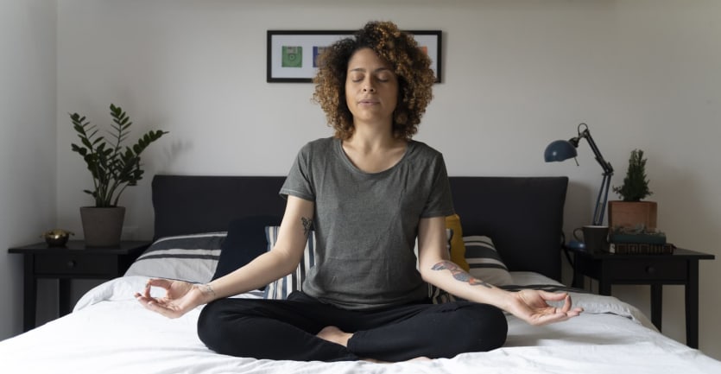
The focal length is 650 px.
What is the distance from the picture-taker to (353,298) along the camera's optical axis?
182 centimetres

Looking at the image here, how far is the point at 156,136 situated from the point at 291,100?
2.25 ft

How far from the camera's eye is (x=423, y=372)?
1.36 metres

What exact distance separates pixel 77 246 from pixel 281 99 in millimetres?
1203

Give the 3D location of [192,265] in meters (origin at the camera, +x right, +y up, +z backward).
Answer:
(-0.71, -0.33, -2.77)

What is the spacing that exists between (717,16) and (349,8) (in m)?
1.86

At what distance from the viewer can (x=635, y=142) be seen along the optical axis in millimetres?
3297

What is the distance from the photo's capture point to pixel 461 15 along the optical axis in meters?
3.29

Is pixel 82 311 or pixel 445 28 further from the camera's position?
pixel 445 28

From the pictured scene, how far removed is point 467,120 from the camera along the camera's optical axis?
330cm

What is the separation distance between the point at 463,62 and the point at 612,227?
1.08 meters

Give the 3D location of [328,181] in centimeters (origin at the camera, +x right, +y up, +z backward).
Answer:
(-9, 2, -191)

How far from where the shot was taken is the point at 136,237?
3350mm

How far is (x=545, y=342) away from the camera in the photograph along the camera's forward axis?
5.45ft

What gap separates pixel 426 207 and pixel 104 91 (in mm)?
2139

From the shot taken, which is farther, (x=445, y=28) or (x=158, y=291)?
(x=445, y=28)

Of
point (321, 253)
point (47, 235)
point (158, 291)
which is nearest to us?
point (321, 253)

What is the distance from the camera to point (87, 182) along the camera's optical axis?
3.36 meters

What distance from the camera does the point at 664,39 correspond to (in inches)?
130

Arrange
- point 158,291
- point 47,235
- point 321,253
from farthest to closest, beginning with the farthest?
point 47,235 → point 158,291 → point 321,253

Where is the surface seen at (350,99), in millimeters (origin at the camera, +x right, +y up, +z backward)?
(-31, 264, -1966)

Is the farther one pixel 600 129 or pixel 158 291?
pixel 600 129

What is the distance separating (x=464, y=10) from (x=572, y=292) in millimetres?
1554
